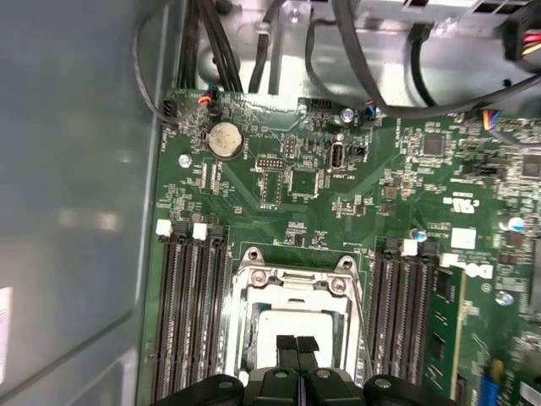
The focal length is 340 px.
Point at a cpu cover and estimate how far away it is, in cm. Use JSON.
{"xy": [254, 279], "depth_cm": 19.3}
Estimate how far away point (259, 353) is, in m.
0.189
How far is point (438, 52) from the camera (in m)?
0.210
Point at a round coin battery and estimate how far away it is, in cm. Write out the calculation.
Pixel: (226, 139)
Edges: (213, 126), (236, 155)
Apparent span = √((236 − 213)² + (155 − 126)²) = 37 px
Real span ≈ 2.2 cm
Depth = focal length × real span ÷ apparent span = 340 × 2.2 ÷ 37 = 20.2 cm
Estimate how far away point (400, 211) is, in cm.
19.7
